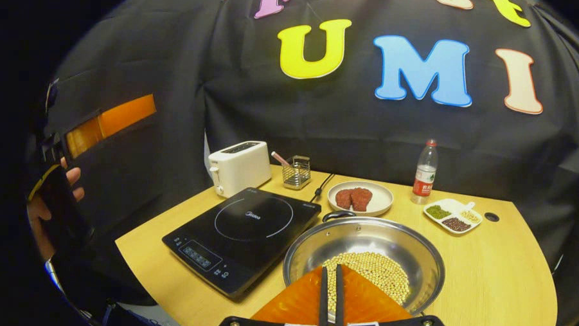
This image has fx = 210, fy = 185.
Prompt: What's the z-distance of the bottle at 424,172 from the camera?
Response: roughly 50.5 cm

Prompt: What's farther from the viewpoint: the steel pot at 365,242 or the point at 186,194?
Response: the point at 186,194

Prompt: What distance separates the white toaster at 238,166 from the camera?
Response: roughly 63.5 cm

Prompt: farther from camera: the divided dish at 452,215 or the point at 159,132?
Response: the point at 159,132

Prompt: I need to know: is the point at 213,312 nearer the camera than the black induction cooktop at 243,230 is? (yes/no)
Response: yes

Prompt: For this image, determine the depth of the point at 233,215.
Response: roughly 46.6 cm

